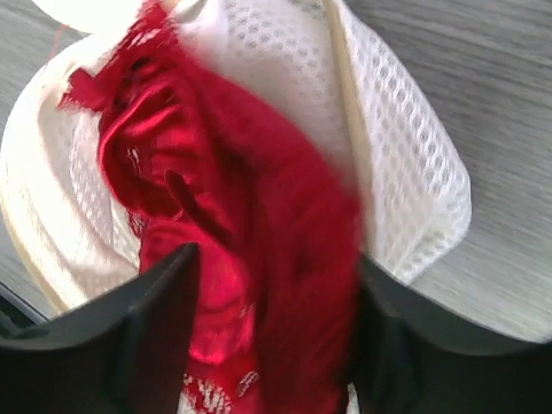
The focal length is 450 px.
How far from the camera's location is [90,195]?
162 millimetres

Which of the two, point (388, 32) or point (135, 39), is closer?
point (135, 39)

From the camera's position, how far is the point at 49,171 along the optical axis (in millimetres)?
152

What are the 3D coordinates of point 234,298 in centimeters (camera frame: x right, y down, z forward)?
(-1.2, 2.7, 13.4)

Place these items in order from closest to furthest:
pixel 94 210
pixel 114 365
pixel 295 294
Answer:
pixel 114 365 < pixel 295 294 < pixel 94 210

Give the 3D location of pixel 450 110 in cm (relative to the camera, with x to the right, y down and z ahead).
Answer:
(5.9, -3.3, 15.1)

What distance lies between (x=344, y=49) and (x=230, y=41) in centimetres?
3.7

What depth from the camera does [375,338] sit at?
87 millimetres

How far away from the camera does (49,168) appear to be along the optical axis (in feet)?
0.50

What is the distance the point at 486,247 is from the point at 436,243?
0.02 metres

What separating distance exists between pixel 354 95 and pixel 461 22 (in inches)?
1.61

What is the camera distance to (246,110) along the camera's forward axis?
0.419 ft

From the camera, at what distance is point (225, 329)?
0.14m

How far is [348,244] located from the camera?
5.07 inches

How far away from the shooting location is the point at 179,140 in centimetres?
13.1

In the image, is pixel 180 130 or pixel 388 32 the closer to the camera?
pixel 180 130

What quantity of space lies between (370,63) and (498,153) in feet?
0.17

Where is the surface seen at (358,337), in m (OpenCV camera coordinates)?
(0.019, 0.030, 0.105)

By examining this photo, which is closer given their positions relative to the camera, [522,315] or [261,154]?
[261,154]

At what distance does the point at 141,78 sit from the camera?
0.13 m

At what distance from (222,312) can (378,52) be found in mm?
97

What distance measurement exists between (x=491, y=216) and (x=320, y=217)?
0.227 ft

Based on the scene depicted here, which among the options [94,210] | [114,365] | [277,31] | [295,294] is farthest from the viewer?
[94,210]
